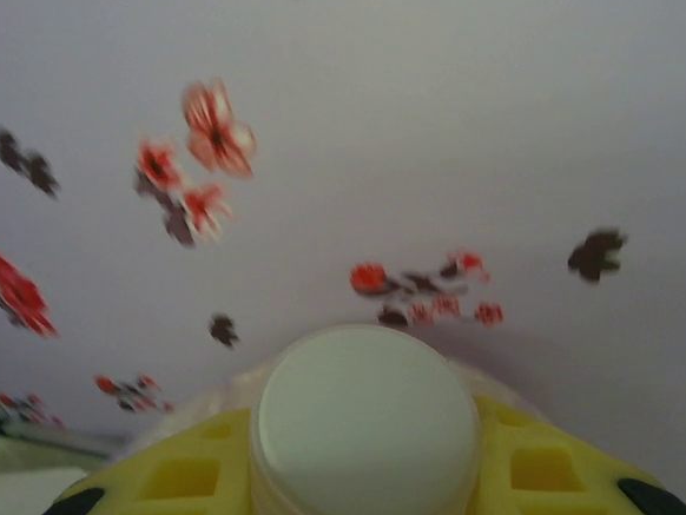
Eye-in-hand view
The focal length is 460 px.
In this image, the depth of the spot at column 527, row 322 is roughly 34.7 cm.
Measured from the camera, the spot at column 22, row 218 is 44.9 cm away.
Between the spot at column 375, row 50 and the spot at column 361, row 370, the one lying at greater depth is the spot at column 375, row 50.
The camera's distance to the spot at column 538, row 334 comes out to 35.0 cm.
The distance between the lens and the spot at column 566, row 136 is 26.8 cm.
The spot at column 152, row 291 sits 45.4 cm from the camera.
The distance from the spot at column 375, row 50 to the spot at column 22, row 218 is 38.7 cm.
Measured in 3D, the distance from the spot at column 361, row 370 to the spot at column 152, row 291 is 42.2 cm.
